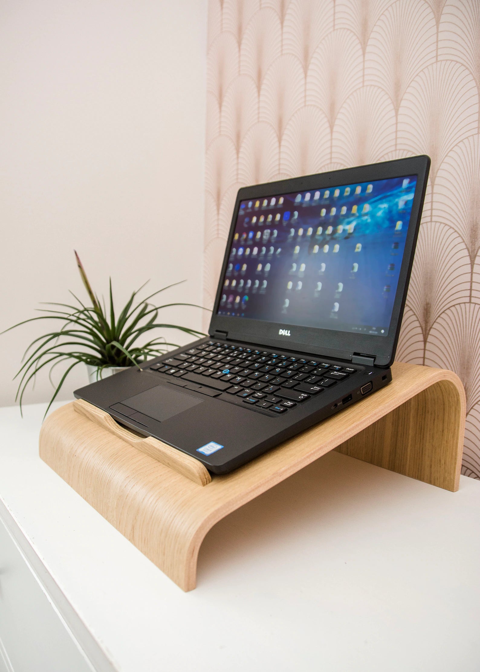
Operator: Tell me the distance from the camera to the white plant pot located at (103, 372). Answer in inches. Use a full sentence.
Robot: The distance from the camera to the white plant pot located at (103, 372) is 28.6 inches.
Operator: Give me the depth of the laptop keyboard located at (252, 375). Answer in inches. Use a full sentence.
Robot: The laptop keyboard located at (252, 375) sits 22.3 inches from the camera.
